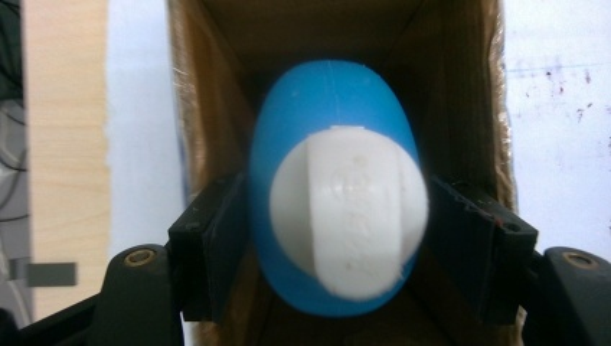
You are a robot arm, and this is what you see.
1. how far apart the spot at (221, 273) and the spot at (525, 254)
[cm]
6.8 cm.
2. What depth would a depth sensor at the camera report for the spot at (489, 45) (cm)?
9.4 cm.
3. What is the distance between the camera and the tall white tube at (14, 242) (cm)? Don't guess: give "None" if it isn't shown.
None
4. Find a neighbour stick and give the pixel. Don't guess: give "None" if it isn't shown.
None
